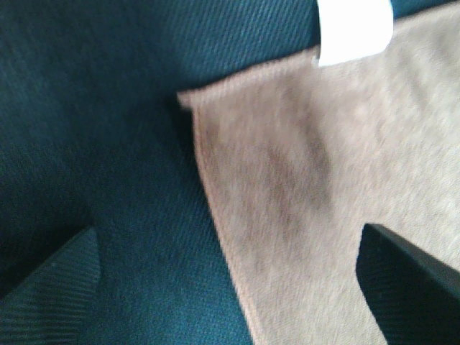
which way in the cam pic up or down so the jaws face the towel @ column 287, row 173 Shift up, then it points at the towel @ column 287, row 173.
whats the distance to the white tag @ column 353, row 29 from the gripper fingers 100 mm from the fingertips.
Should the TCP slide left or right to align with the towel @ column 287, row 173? Pretty sure it's right.
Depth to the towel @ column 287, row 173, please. Close to 147 mm.
